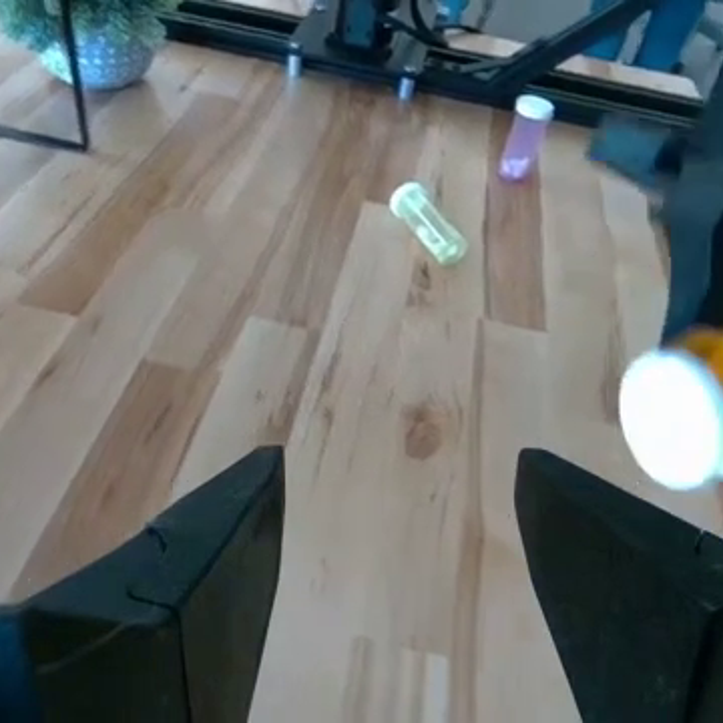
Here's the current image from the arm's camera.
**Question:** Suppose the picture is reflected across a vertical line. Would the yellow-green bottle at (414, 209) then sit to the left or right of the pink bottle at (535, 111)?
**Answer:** right

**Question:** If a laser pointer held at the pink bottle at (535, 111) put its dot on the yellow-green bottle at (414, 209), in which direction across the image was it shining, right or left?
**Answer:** left

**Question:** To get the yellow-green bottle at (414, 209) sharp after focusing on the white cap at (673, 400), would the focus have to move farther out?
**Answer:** yes

